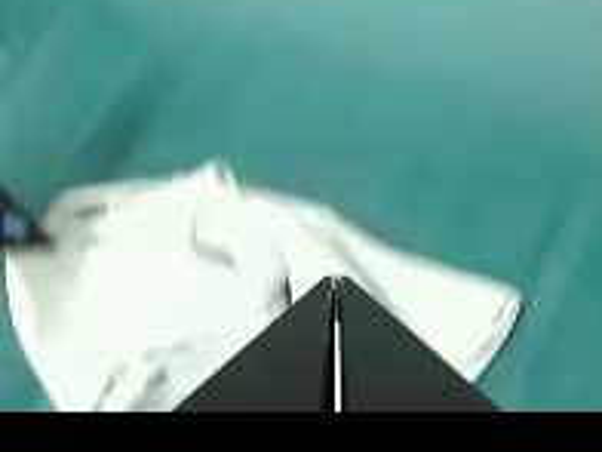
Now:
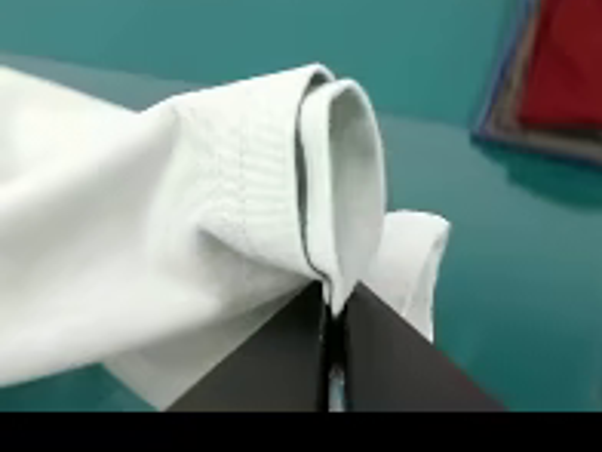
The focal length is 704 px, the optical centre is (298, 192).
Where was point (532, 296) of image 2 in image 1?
out of view
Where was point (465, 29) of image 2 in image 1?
out of view
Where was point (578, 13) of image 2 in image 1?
out of view
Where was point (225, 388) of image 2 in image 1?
on the gripper
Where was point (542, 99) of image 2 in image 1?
out of view
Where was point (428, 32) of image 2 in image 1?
out of view
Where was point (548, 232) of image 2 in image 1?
out of view
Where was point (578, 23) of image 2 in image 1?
out of view
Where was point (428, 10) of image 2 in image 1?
out of view
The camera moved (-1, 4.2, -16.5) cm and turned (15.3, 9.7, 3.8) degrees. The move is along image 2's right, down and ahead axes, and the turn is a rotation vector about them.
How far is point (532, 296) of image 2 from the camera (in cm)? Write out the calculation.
Match in image 1: out of view, so can't triangulate
Depth ≈ 60.8 cm
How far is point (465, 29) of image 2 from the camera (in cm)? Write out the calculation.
Match in image 1: out of view, so can't triangulate
Depth ≈ 76.5 cm
